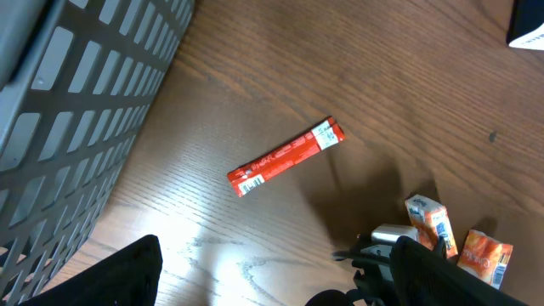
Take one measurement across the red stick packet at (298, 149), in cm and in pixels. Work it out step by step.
Real size ~ 15.7 cm
Endpoints: (233, 186), (339, 126)
Size in the image = sqrt((339 - 233)**2 + (186 - 126)**2) = 122 px
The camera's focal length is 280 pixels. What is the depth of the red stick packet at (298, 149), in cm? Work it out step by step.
Distance = focal length * real size / size in the image = 280 * 15.7 / 122 = 36.0 cm
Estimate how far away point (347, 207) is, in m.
0.38
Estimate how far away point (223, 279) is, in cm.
38.2
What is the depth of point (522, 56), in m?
0.38
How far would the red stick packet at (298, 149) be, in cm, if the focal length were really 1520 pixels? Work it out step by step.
Distance = focal length * real size / size in the image = 1520 * 15.7 / 122 = 195.6 cm
